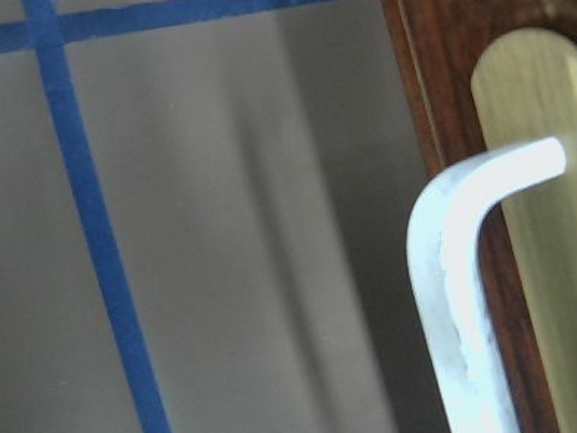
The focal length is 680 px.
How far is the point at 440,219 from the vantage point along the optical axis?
0.454 ft

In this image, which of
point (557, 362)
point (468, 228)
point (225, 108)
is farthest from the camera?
point (225, 108)

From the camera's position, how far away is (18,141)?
23.7 centimetres

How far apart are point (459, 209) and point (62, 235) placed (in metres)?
0.155

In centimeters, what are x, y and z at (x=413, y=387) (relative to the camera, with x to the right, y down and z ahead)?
(5.5, 7.5, 30.0)

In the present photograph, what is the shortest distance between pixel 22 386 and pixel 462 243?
169 millimetres

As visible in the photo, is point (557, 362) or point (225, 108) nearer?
point (557, 362)

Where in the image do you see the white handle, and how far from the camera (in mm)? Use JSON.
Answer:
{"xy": [458, 321], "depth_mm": 135}

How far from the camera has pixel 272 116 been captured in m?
0.277

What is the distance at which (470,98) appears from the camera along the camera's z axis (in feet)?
0.592

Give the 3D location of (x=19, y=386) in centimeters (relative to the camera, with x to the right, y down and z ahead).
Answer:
(-9.4, 5.9, 23.4)

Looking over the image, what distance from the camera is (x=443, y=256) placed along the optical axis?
137 millimetres

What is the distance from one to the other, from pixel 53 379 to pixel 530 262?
0.165 m

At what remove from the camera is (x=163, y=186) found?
0.845ft

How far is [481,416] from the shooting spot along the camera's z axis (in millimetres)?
135

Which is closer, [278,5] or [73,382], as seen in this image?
[73,382]

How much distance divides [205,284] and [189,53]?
0.089 m

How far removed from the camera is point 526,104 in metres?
0.160
